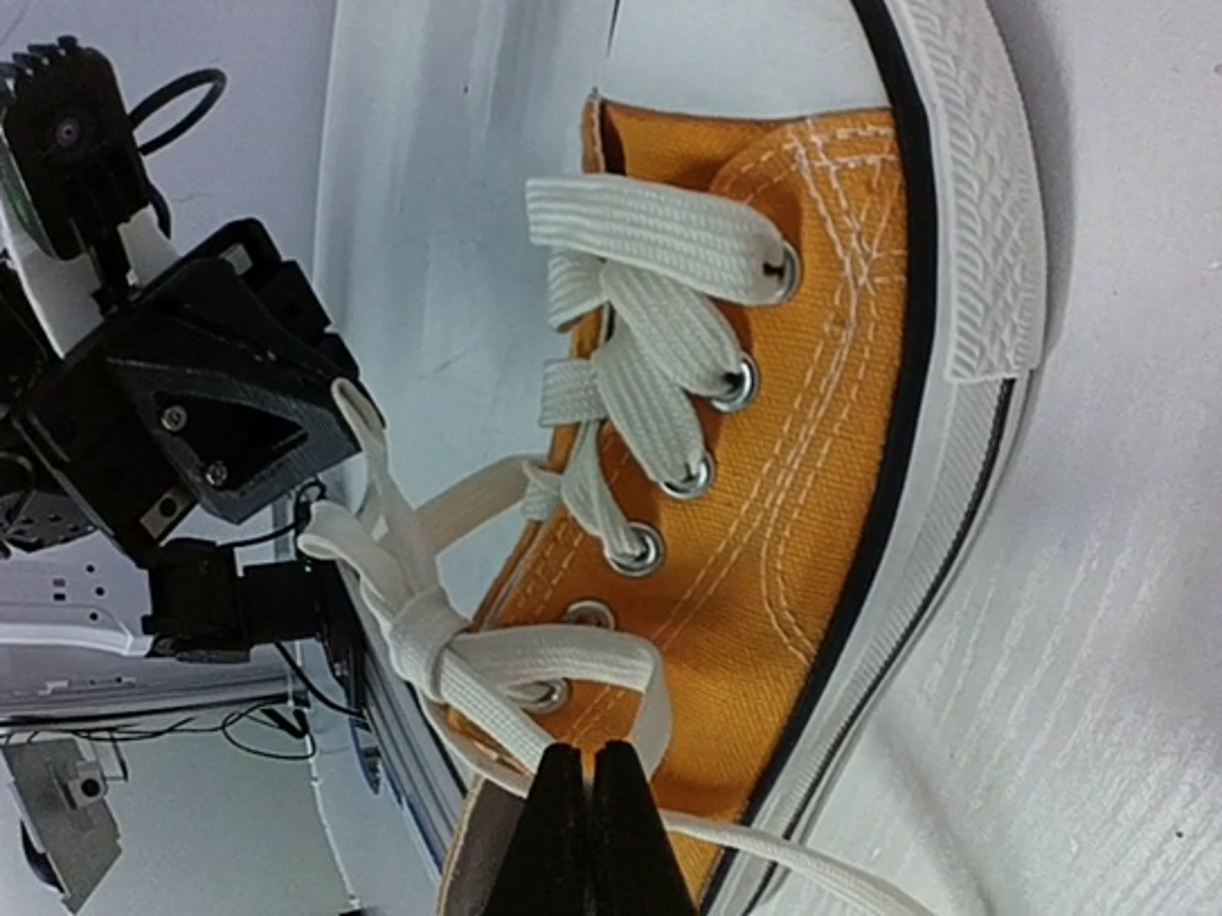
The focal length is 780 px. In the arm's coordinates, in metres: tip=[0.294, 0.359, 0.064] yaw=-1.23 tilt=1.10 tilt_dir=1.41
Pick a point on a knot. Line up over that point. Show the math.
Knot: pixel (426, 622)
Going straight down, the gripper lands at: (812, 696)
Error right in the image ~ -0.043 m
Error up in the image ~ 0.009 m
Image right, in the arm's axes = (cos(yaw), sin(yaw)) = (cos(-1.23), sin(-1.23)) = (0.334, -0.942)
Image up, in the arm's axes = (-sin(yaw), cos(yaw)) = (0.942, 0.334)
Move = error right * image right + error up * image up = -0.043 * (0.334, -0.942) + 0.009 * (0.942, 0.334) = (-0.006, 0.044) m
New position = tip + move = (0.294, 0.359) + (-0.006, 0.044) = (0.288, 0.403) m
Length of the move = sqrt((-0.006)**2 + 0.044**2) = 0.044 m
Lined up before moving (within 0.02 m)? 0.044 >= 0.02, so no
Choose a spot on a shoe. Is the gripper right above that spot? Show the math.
Shoe: pixel (797, 239)
Going straight down, the gripper lands at: (812, 696)
Error right in the image ~ 0.005 m
Error up in the image ~ 0.069 m
Image right, in the arm's axes = (cos(yaw), sin(yaw)) = (cos(-1.23), sin(-1.23)) = (0.334, -0.942)
Image up, in the arm's axes = (-sin(yaw), cos(yaw)) = (0.942, 0.334)
Move = error right * image right + error up * image up = 0.005 * (0.334, -0.942) + 0.069 * (0.942, 0.334) = (0.067, 0.018) m
New position = tip + move = (0.294, 0.359) + (0.067, 0.018) = (0.361, 0.377) m
Length of the move = sqrt(0.067**2 + 0.018**2) = 0.069 m
Lined up (within 0.02 m)? 0.069 >= 0.02, so no
